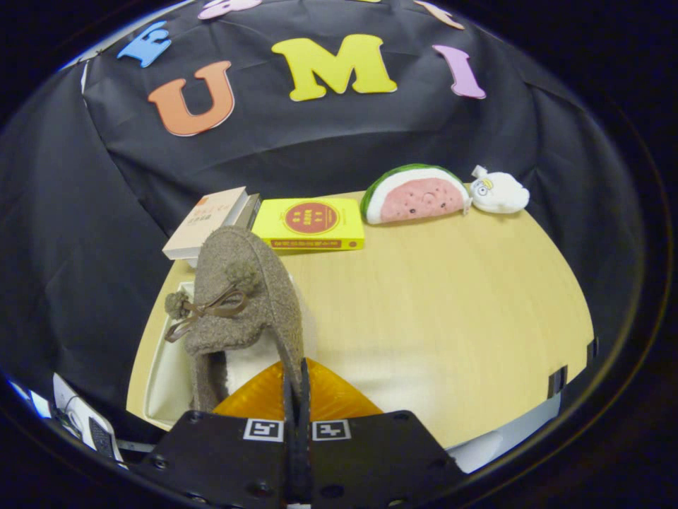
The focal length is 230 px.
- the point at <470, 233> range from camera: 53.3 centimetres
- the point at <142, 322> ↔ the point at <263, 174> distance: 93.0 centimetres
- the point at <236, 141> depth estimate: 65.2 centimetres
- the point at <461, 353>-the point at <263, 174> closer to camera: The point at <461, 353>
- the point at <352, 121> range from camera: 64.7 centimetres
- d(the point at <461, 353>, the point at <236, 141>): 93.0 centimetres
